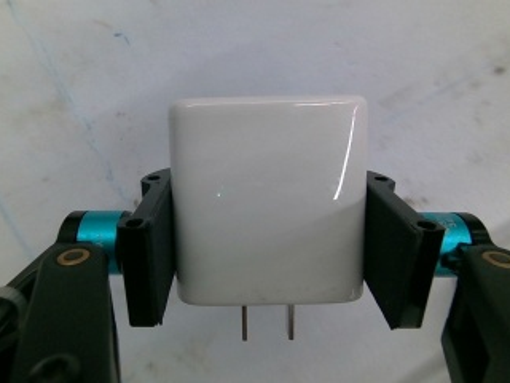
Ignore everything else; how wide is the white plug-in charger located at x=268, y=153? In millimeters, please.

49 mm.

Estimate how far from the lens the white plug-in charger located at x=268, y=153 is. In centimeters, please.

8.6 cm.

